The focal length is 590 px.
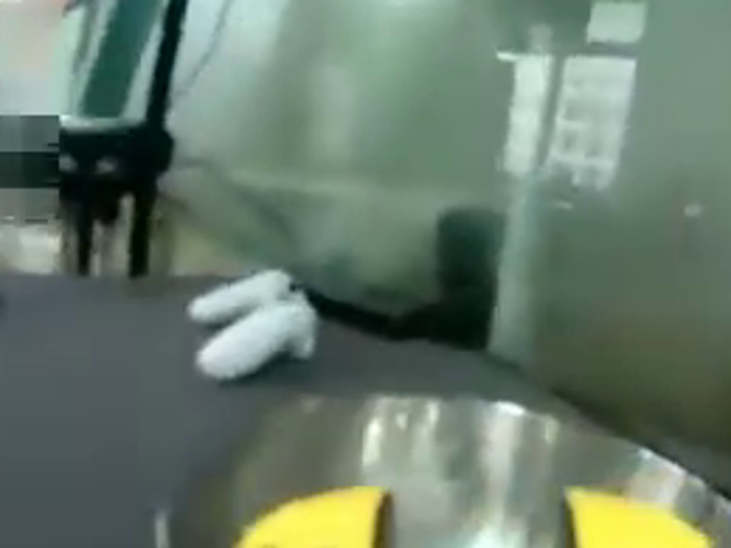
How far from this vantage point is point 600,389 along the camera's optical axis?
21.81 inches

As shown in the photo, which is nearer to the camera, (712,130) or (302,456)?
(302,456)

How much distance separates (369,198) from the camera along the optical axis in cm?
85.0

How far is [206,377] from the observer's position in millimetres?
467

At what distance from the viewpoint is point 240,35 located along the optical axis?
123.2 cm

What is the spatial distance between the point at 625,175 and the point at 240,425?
16.05 inches

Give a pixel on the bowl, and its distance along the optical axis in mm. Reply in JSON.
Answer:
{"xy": [397, 456], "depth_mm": 251}

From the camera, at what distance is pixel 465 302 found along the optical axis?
70.8 centimetres

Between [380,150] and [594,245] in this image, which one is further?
[380,150]

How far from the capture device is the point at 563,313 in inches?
23.33

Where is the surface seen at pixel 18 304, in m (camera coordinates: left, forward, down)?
(0.357, 0.528, 0.038)

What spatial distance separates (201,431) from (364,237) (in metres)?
0.518

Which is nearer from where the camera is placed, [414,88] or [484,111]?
[484,111]

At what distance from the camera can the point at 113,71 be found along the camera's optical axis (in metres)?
0.757

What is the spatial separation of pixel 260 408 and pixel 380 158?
483 millimetres

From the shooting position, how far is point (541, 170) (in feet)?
1.980

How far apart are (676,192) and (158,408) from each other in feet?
1.527

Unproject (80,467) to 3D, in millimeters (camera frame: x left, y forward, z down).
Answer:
(172, 307, 114)
